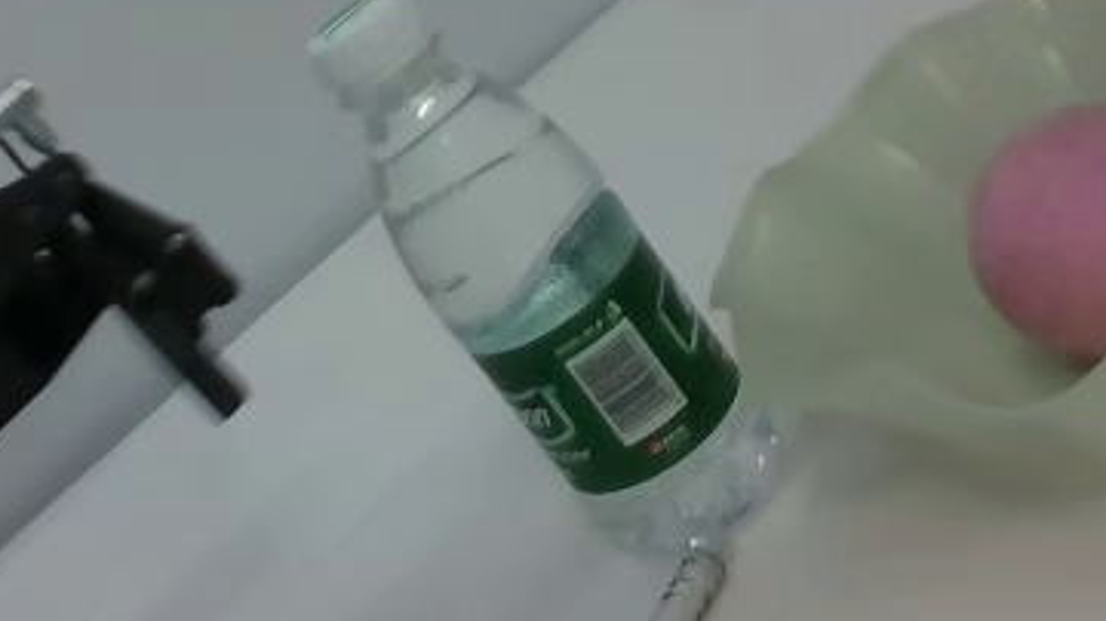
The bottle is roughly 2 inches across.
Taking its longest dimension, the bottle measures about 7 inches.
